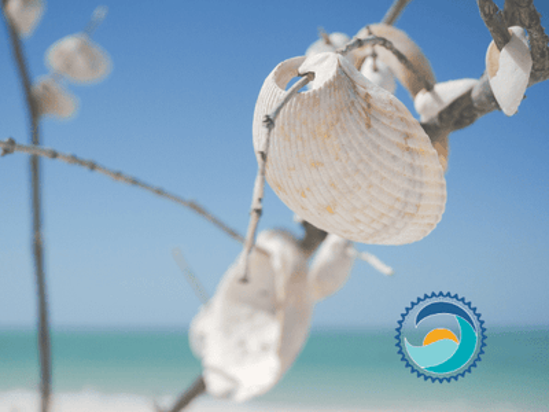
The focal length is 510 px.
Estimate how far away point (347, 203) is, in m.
0.156
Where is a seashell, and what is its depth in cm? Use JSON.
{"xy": [350, 155], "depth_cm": 15.1}
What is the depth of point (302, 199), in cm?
15.9
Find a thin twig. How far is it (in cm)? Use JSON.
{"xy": [261, 175], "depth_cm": 12.0}
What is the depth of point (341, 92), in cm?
14.5
